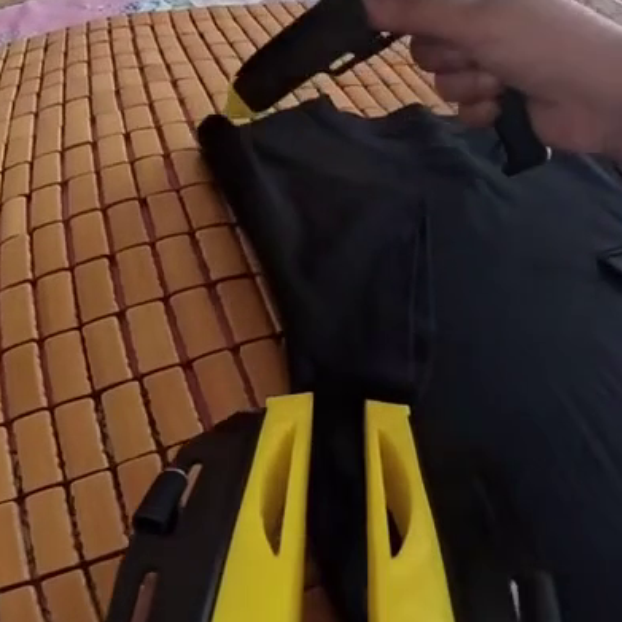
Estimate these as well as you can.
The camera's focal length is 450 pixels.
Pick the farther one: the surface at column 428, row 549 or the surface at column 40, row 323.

the surface at column 40, row 323

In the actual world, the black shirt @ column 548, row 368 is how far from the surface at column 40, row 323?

approximately 30.9 cm

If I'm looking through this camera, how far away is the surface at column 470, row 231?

approximately 31.6 cm

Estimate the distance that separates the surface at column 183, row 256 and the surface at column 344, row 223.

approximately 10.6 cm

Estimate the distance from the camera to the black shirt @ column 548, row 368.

approximately 25.7 cm

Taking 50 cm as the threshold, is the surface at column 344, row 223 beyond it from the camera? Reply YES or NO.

NO

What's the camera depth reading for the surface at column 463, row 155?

approximately 36.0 cm

